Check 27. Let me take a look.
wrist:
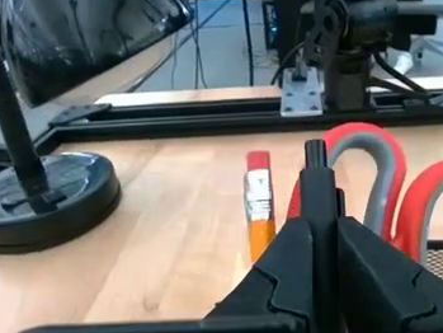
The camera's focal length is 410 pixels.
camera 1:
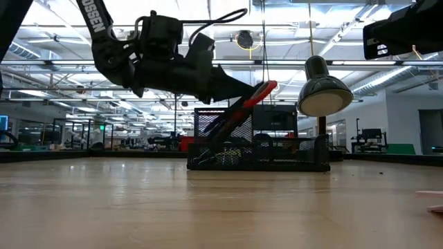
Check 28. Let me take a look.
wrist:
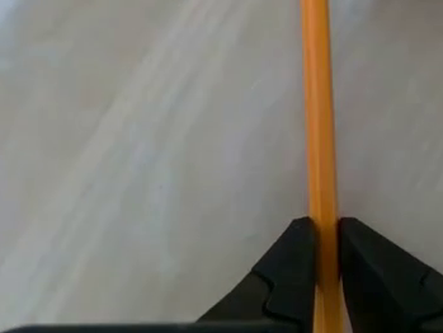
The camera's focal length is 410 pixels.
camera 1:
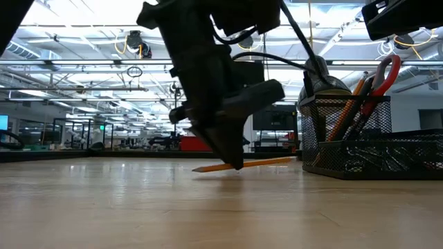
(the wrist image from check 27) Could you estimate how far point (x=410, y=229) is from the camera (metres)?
0.120
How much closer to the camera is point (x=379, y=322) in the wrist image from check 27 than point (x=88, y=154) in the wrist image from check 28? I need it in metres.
0.063
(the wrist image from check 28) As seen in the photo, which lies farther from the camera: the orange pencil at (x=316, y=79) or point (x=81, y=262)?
point (x=81, y=262)
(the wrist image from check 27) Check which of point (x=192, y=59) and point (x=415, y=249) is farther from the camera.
point (x=192, y=59)
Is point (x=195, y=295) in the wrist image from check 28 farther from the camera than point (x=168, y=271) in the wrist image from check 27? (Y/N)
N.
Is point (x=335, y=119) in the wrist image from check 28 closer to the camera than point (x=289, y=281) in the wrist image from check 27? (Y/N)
N.
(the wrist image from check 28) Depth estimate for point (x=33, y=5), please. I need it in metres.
0.140
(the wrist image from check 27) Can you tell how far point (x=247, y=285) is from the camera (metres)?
0.070
